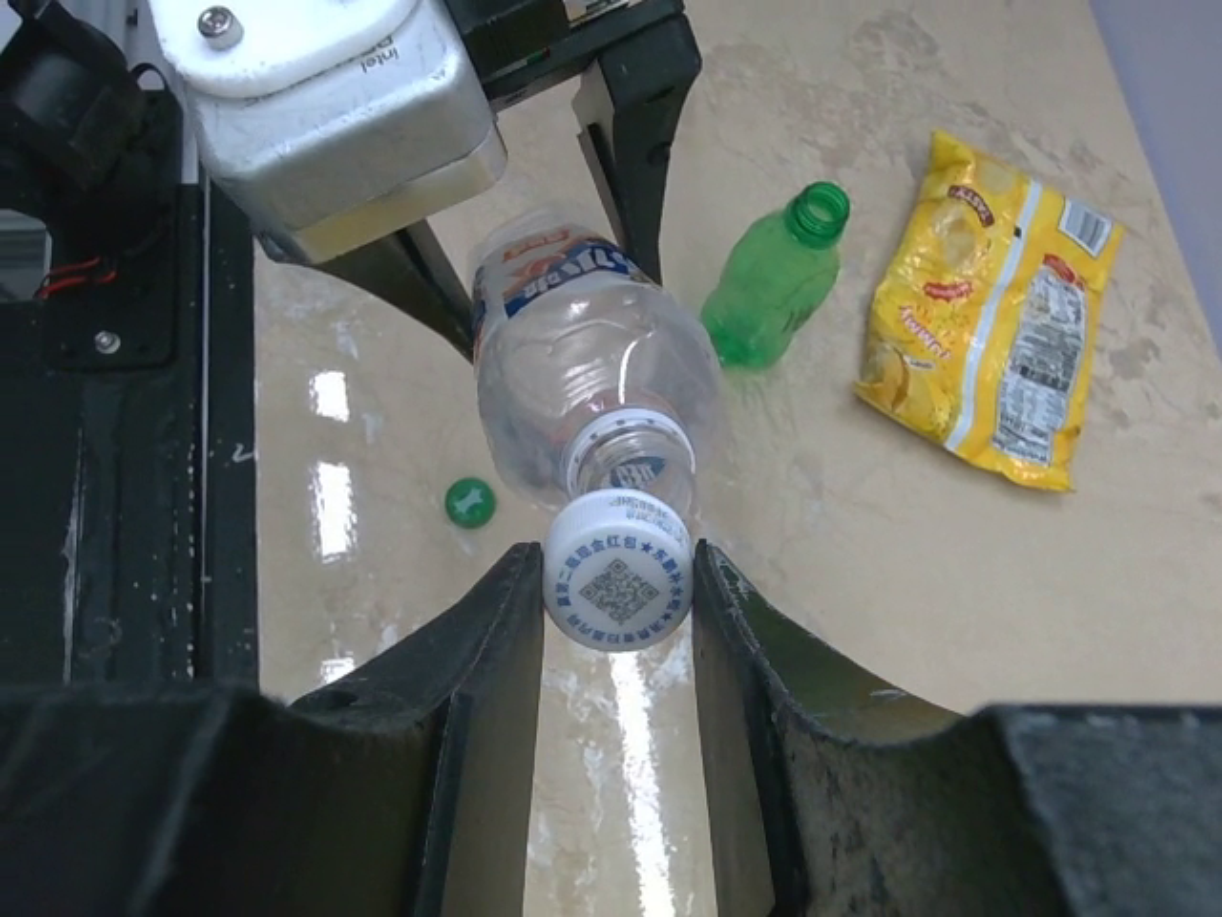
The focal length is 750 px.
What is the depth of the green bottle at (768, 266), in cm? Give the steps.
Physical span ≈ 6.0 cm
Endpoints: (737, 243), (820, 305)
Apparent span = √((820 - 737)² + (305 - 243)²) = 104 px
Depth = focal length · physical span / apparent span = 750 · 6.0 / 104 = 43.3 cm
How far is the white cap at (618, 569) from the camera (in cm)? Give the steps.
Physical span ≈ 3.1 cm
Endpoints: (618, 490), (618, 650)
Apparent span = 650 - 490 = 160 px
Depth = focal length · physical span / apparent span = 750 · 3.1 / 160 = 14.5 cm
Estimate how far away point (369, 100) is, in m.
0.106
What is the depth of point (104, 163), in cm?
38.7
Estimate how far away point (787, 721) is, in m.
0.066
